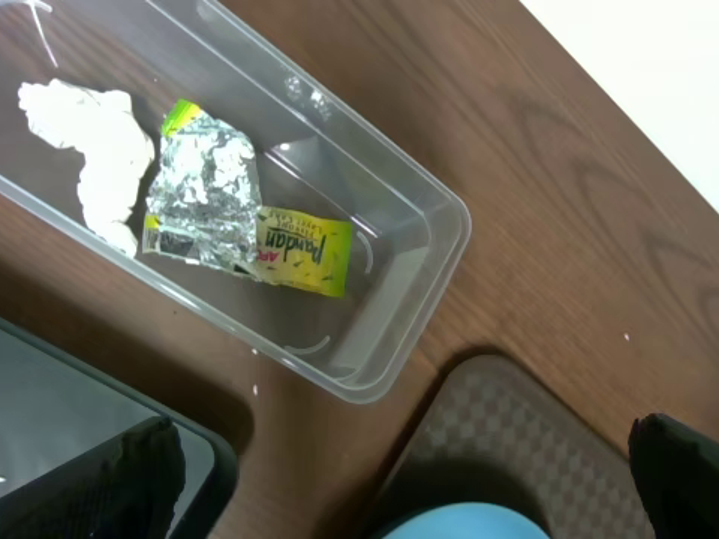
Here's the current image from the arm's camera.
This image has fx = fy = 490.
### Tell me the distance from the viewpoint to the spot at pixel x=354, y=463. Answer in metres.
0.338 m

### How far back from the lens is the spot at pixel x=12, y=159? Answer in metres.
0.298 m

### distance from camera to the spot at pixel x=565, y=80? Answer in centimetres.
46.6 cm

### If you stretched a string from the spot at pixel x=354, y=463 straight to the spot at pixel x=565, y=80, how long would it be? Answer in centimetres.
40.6 cm

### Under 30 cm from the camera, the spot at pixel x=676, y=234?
no

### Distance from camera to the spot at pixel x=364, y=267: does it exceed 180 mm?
yes

